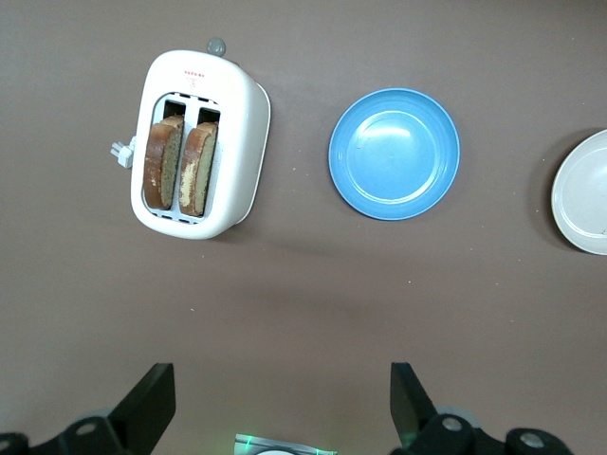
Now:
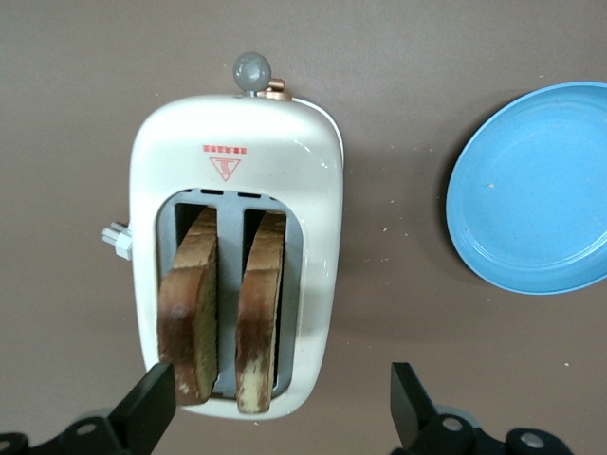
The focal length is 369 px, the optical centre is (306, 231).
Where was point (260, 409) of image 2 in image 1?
[190, 202]
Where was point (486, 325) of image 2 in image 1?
[356, 246]
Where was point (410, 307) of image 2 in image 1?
[307, 227]
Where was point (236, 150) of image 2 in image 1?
[199, 75]
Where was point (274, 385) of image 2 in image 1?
[202, 216]
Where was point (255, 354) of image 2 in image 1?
[191, 161]
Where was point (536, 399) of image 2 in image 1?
[389, 308]
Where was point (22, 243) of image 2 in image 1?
[53, 150]
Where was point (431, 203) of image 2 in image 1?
[324, 155]
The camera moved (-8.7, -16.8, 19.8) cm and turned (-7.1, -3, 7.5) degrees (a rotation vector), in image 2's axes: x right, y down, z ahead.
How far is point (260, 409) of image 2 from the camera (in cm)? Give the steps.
Match in image 1: (190, 202)
Lens distortion: small
Corrected for the turn = (190, 202) rotated by (7.1, 3, -7.5) degrees = (204, 170)
Parallax in y = 170 - 409 = -239 px
Pixels from centre = 170 - 231 = -61 px
Depth = (focal length × move down - pixels from centre × move ahead) / parallax = (369 × (-16.8) - (-61) × 19.8) / (-239) = (-6199.2 - (-1207.8)) / (-239) = -4991.4 / (-239) = 20.9 cm
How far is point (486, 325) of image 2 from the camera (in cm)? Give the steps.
Match in image 1: (356, 246)
Lens distortion: small
Corrected for the turn = (356, 246) rotated by (7.1, 3, -7.5) degrees = (375, 192)
Parallax in y = 192 - 325 = -133 px
Pixels from centre = 192 - 231 = -39 px
Depth = (focal length × move down - pixels from centre × move ahead) / parallax = (369 × (-16.8) - (-39) × 19.8) / (-133) = (-6199.2 - (-772.2)) / (-133) = -5427 / (-133) = 40.8 cm
